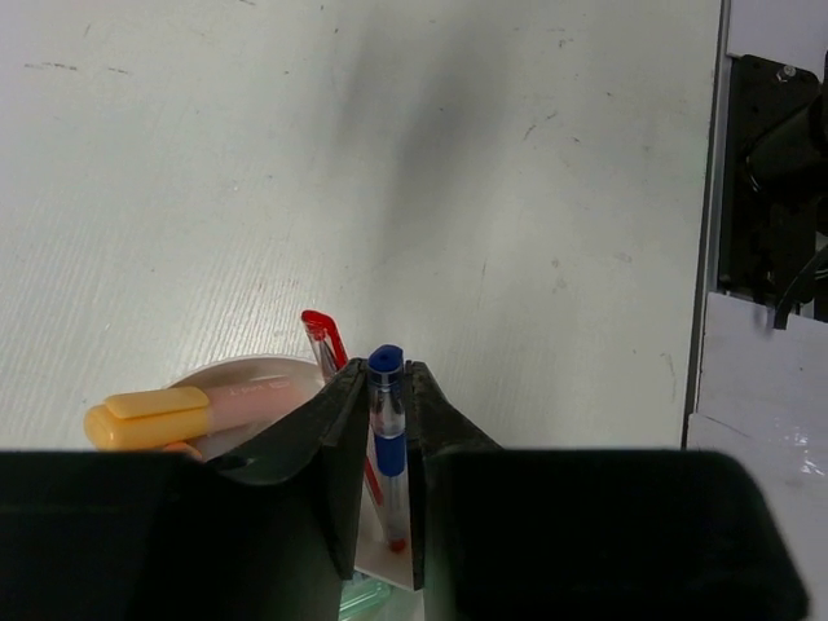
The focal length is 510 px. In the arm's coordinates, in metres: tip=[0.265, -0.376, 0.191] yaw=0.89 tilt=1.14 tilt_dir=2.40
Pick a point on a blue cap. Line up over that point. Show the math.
Blue cap: pixel (386, 359)
Spot straight below the gripper: (385, 372)
Offset right in the image ≈ 0.000 m
Offset up in the image ≈ 0.002 m
Image right, in the arm's axes = (cos(yaw), sin(yaw)) = (cos(0.89), sin(0.89)) = (0.629, 0.777)
Image up, in the arm's axes = (-sin(yaw), cos(yaw)) = (-0.777, 0.629)
Move = offset right × image right + offset up × image up = 0.000 × (0.629, 0.777) + 0.002 × (-0.777, 0.629) = (-0.002, 0.001) m
Target = tip + move = (0.265, -0.376) + (-0.002, 0.001) = (0.263, -0.375) m
Distance to move = √((-0.002)² + 0.001²) = 0.002 m
Lined up before moving (within 0.02 m)? 0.002 < 0.02, so yes
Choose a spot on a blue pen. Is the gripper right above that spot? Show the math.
Blue pen: pixel (386, 413)
Spot straight below the gripper: (385, 372)
Offset right in the image ≈ 0.001 m
Offset up in the image ≈ -0.012 m
Image right, in the arm's axes = (cos(yaw), sin(yaw)) = (cos(0.89), sin(0.89)) = (0.629, 0.777)
Image up, in the arm's axes = (-sin(yaw), cos(yaw)) = (-0.777, 0.629)
Move = offset right × image right + offset up × image up = 0.001 × (0.629, 0.777) + (-0.012) × (-0.777, 0.629) = (0.010, -0.007) m
Target = tip + move = (0.265, -0.376) + (0.010, -0.007) = (0.275, -0.383) m
Distance to move = √(0.010² + (-0.007)²) = 0.012 m
Lined up (within 0.02 m)? 0.012 < 0.02, so yes
